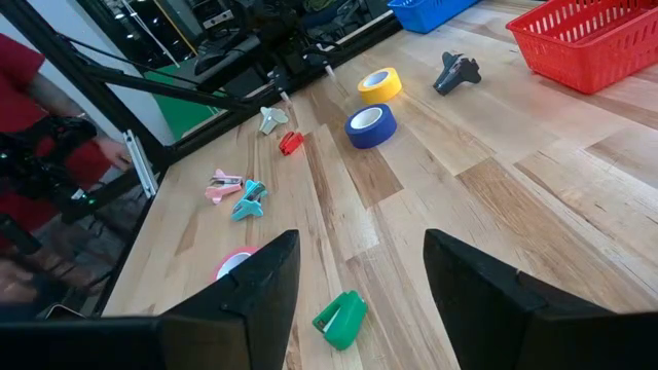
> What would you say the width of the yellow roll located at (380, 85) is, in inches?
2.4
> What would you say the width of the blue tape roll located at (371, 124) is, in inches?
2.3
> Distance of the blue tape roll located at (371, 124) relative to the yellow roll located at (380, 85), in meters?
0.103
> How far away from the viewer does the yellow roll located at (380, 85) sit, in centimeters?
47.1
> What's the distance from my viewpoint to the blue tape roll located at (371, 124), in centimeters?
39.7
